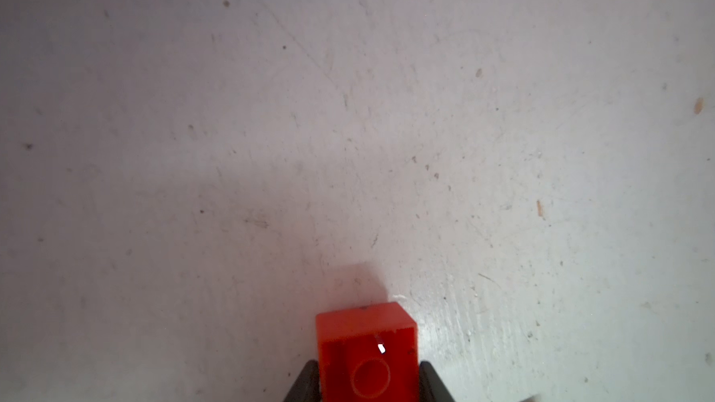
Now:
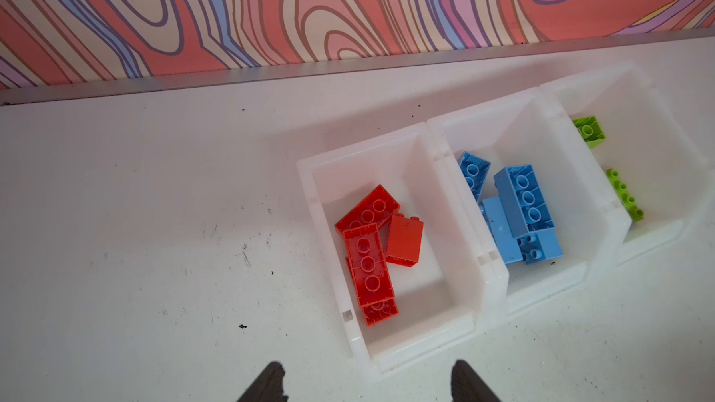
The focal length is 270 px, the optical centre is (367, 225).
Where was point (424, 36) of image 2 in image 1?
out of view
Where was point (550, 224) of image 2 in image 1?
out of view
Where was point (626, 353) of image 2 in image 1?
[519, 101]
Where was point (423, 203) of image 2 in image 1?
out of view
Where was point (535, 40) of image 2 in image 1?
out of view
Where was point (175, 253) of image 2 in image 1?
out of view
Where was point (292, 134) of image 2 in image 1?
out of view
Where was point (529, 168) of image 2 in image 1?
out of view
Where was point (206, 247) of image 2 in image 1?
out of view
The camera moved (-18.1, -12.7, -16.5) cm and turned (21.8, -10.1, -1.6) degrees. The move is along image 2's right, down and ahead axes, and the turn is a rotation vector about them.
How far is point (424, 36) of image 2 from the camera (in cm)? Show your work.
Match in image 1: out of view, so can't triangulate
Estimated depth ≈ 37.1 cm
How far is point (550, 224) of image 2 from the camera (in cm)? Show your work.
Match in image 1: out of view, so can't triangulate
Estimated depth ≈ 25.4 cm
